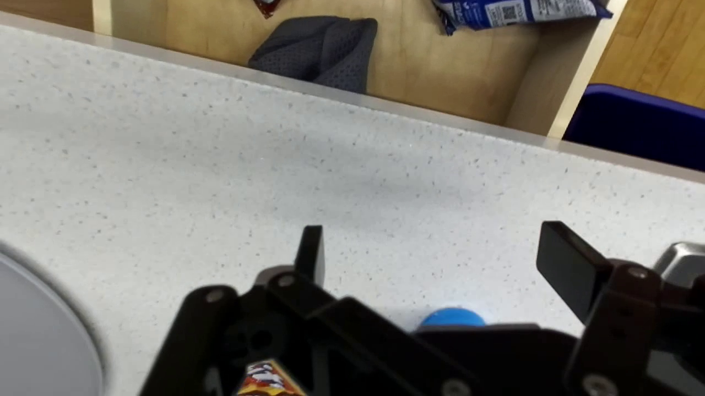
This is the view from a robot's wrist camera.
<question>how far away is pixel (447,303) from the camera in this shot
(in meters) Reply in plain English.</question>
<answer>Relative to the camera, pixel (447,303) sits at a depth of 0.320 m.</answer>
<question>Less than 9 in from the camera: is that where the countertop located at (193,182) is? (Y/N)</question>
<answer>N</answer>
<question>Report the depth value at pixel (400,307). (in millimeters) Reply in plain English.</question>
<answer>Seen from the camera, pixel (400,307) lies at a depth of 322 mm.</answer>
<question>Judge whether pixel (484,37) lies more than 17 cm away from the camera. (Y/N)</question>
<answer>Y</answer>
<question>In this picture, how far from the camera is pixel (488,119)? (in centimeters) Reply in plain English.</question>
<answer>Looking through the camera, pixel (488,119) is about 40.8 cm away.</answer>
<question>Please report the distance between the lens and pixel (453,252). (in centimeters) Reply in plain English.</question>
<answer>Looking through the camera, pixel (453,252) is about 29.8 cm away.</answer>
